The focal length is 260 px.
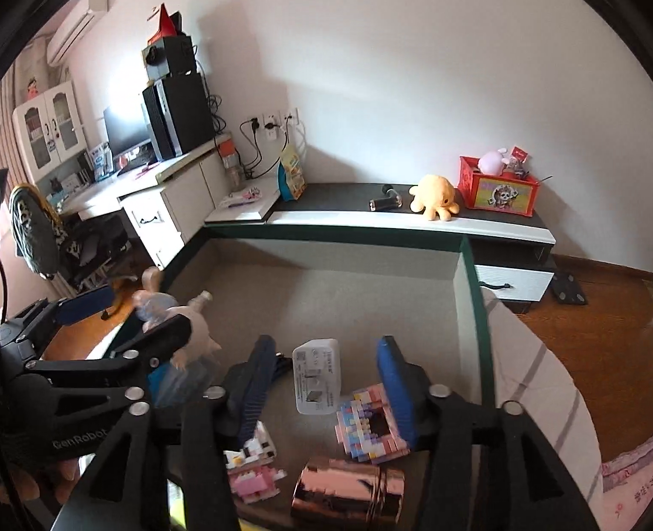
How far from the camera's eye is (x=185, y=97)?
2.703ft

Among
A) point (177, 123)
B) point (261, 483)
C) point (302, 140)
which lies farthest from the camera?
point (302, 140)

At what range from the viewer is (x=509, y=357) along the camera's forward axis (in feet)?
0.541

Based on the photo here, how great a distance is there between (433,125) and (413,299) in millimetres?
1007

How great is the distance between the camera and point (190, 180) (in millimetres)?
923

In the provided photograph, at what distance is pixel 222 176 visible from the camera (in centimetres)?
111.4

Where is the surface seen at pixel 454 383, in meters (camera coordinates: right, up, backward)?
(0.093, -0.084, -0.159)

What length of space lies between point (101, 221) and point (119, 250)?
233 millimetres

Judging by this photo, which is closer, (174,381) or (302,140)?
(174,381)

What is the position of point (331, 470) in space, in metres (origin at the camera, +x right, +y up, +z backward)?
(0.003, -0.099, -0.099)

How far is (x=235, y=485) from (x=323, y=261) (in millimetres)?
208

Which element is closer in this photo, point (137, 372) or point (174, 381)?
point (137, 372)

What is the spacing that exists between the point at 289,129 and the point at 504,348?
1.175 m

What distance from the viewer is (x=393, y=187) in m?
1.093

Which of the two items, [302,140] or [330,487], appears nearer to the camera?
[330,487]

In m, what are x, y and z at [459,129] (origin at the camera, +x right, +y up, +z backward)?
(0.560, 0.584, -0.902)

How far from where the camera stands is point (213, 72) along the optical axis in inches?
36.06

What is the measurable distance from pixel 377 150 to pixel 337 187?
24.7 cm

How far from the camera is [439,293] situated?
227 mm

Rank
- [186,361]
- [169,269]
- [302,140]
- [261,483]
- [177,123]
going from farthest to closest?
[302,140]
[177,123]
[169,269]
[186,361]
[261,483]

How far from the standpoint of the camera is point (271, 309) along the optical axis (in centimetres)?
23.5

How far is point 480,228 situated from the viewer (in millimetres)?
814

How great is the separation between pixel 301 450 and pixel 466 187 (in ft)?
3.539
